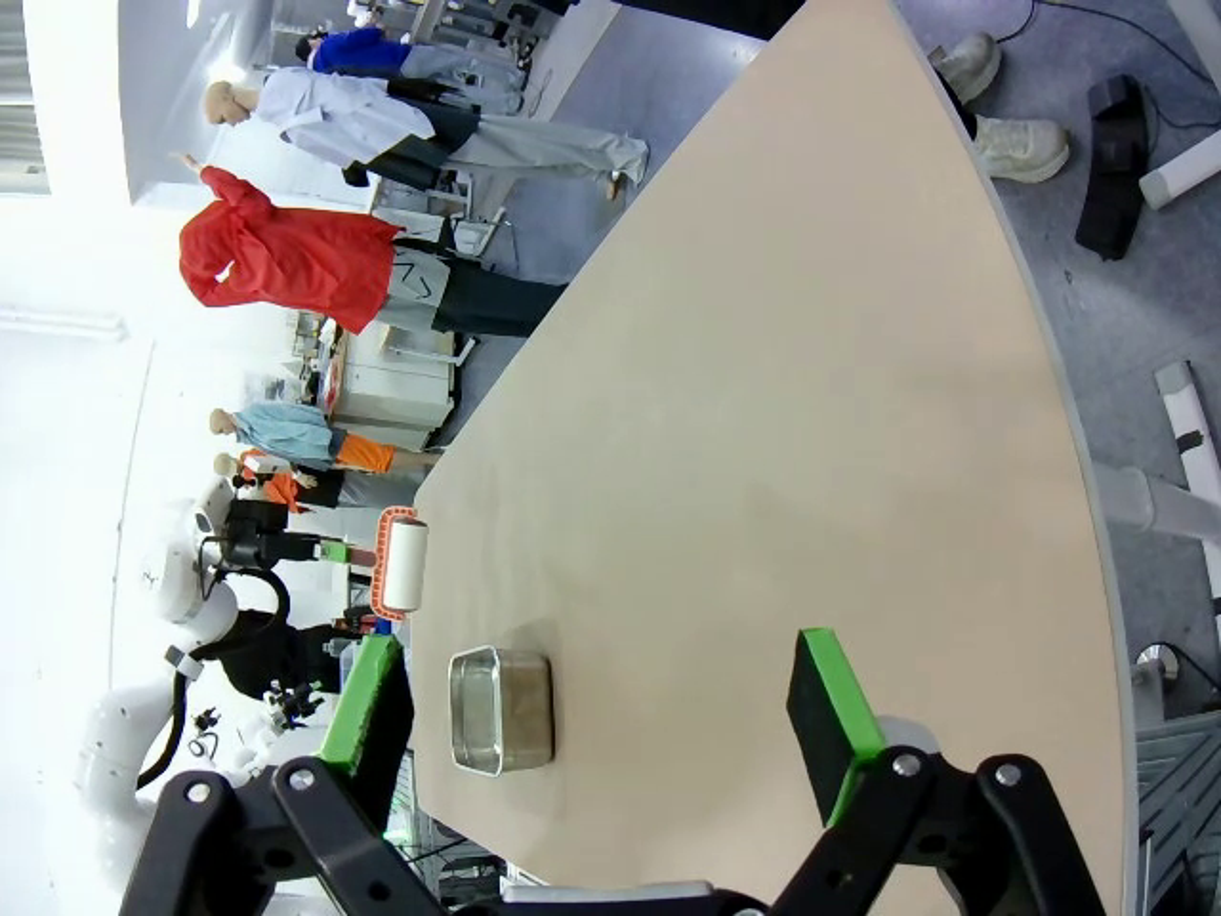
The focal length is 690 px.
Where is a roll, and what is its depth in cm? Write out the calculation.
Position in the image: (409, 535)
Endpoints: (398, 611), (408, 518)
Span in the image = √((408 - 398)² + (611 - 518)²) = 94 px
Physical span ≈ 10.9 cm
Distance = focal length · physical span / span in the image = 690 · 10.9 / 94 = 80.0 cm
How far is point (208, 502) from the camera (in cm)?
77.9
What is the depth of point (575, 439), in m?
0.64
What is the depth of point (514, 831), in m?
0.69
